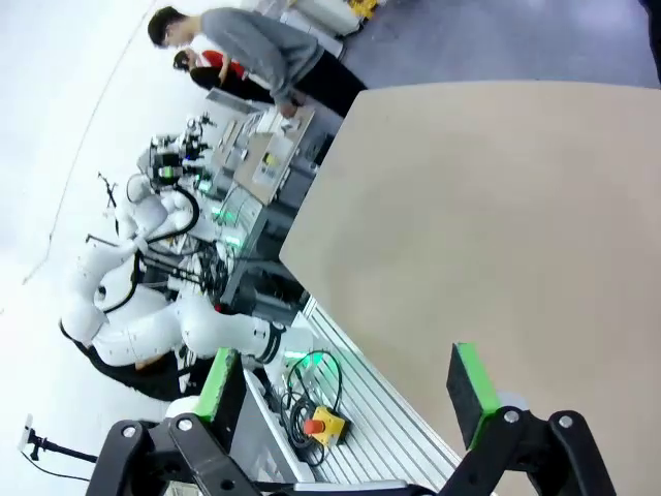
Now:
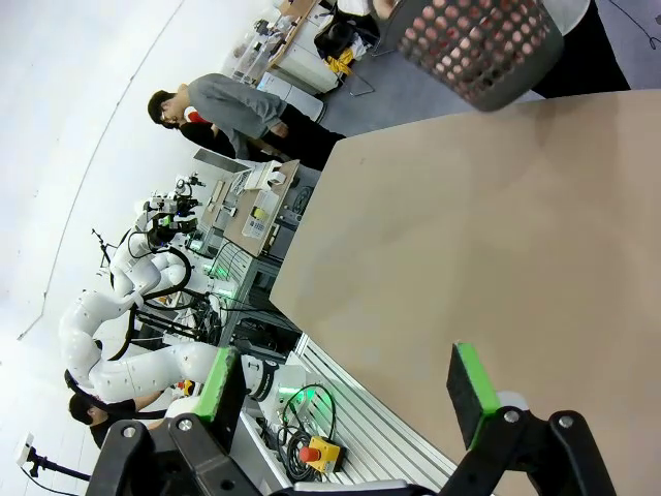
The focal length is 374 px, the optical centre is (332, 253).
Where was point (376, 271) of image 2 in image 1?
[397, 245]
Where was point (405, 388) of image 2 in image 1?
[420, 379]
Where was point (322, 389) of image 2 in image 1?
[329, 356]
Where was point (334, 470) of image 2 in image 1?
[337, 443]
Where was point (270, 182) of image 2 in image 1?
[283, 127]
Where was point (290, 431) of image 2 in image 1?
[294, 397]
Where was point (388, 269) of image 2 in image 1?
[411, 245]
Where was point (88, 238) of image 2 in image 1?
[94, 181]
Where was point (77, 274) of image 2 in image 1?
[83, 215]
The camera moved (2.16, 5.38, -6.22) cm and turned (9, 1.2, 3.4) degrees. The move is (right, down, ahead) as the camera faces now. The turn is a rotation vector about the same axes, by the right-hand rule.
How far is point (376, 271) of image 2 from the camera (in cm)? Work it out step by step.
Match in image 1: (397, 245)
Lens distortion: small
Without the rotation = (397, 245) rotated by (-9, -1.2, -3.4) degrees = (391, 300)
Disparity in y = 300 − 271 = 29 px
Pixels from centre = 300 − 253 = 47 px
Depth = (focal length × move down − pixels from centre × move ahead) / disparity = (374 × 5.38 − 47 × (-6.22)) / 29 = (2012.12 − (-292.34)) / 29 = 2304.46 / 29 = 79.5 cm
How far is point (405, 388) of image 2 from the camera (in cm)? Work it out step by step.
Match in image 1: (420, 379)
Lens distortion: too large to triangulate
Depth ≈ 59.6 cm
